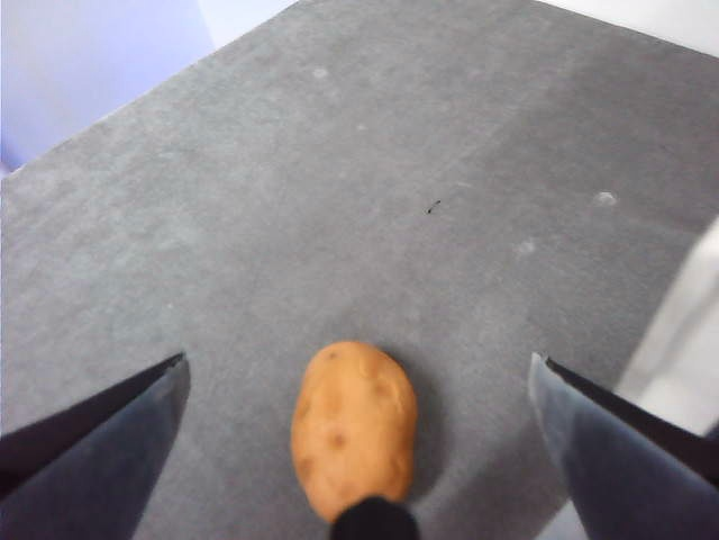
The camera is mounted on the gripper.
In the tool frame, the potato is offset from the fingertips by 1cm to the left, 8cm down and 8cm forward.
